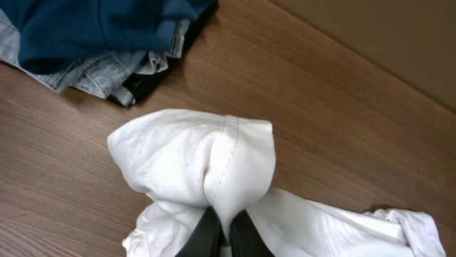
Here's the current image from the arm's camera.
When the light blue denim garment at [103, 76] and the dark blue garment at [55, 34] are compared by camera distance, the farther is the light blue denim garment.
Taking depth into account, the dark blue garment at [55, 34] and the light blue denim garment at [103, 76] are 6.5 cm apart.
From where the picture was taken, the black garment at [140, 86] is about 32.8 cm away.
